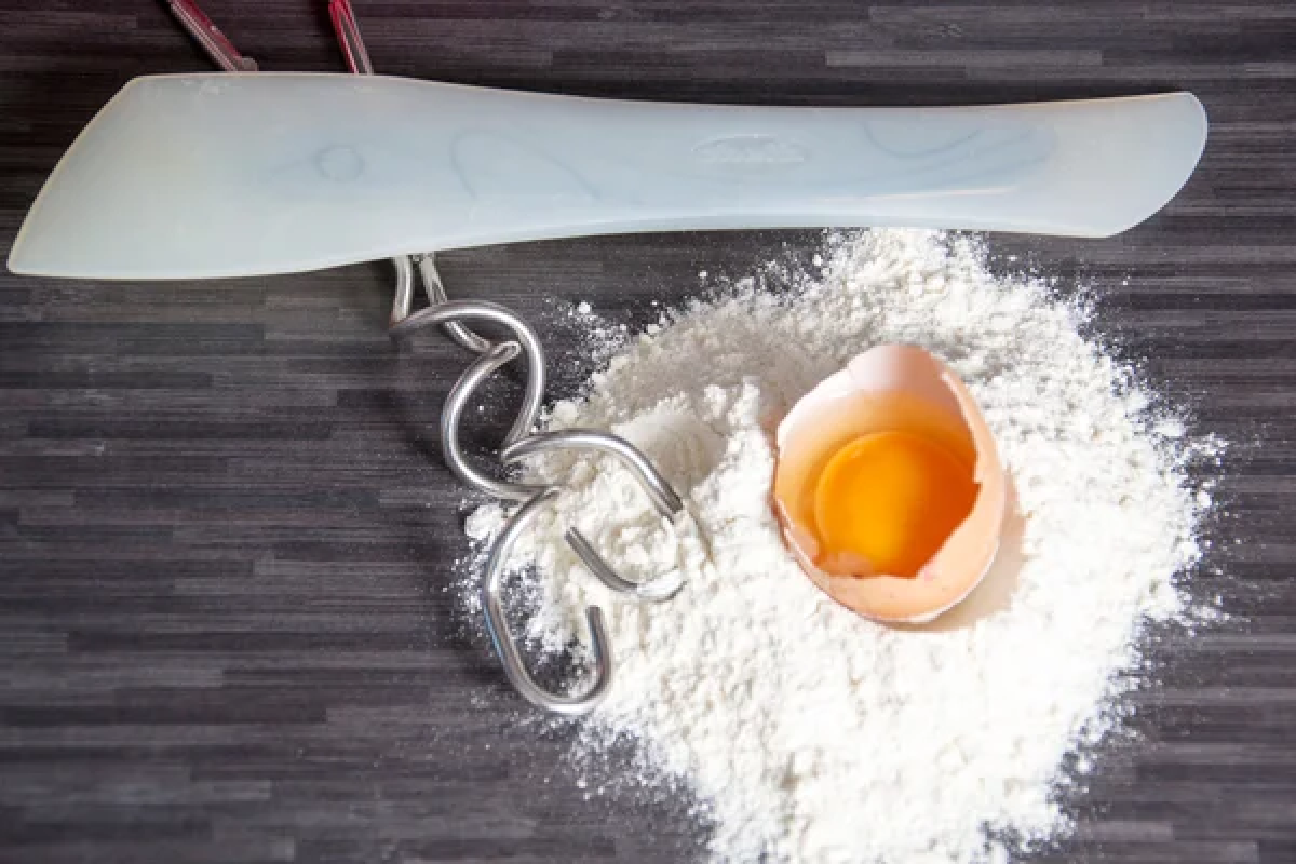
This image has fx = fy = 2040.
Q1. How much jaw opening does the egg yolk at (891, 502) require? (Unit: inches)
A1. 1.2 in

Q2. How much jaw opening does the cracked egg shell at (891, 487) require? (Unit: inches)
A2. 1.7 in

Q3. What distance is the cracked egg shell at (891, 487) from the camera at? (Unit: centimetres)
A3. 38.7 cm

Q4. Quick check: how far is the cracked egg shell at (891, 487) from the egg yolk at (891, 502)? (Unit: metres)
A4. 0.003 m

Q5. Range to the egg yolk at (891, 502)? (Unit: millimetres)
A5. 386 mm

